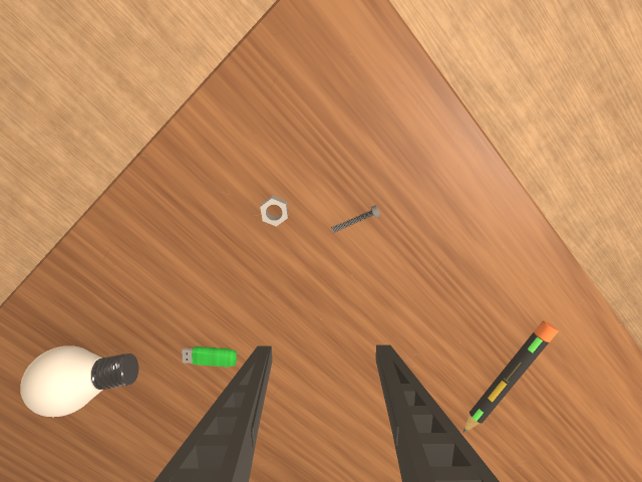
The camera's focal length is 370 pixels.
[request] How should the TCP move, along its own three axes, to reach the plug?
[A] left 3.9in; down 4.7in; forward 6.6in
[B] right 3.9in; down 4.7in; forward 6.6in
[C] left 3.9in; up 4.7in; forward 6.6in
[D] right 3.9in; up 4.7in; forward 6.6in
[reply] A
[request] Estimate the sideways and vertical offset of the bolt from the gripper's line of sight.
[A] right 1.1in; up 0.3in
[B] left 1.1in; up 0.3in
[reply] A
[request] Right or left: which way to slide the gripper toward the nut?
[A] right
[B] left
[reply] B
